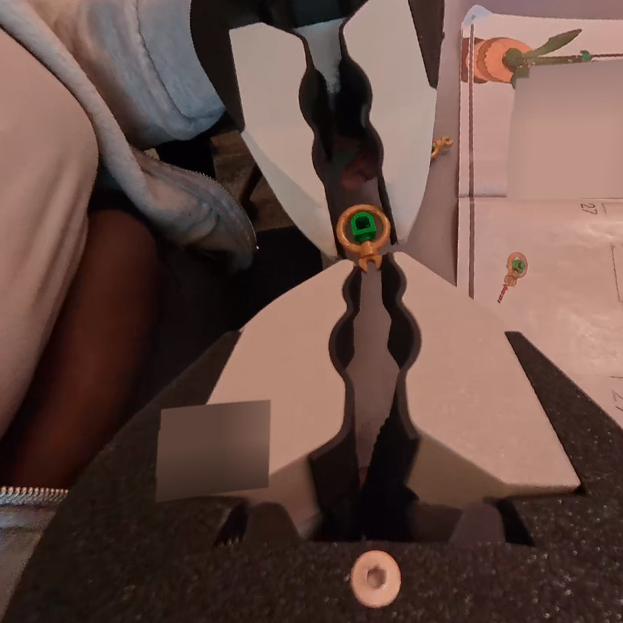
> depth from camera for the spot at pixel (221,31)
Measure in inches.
~6.2 inches
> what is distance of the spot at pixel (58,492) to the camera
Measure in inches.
~6.5 inches
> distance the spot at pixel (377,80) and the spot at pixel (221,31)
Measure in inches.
~2.5 inches
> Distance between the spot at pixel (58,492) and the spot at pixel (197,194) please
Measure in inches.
~8.4 inches
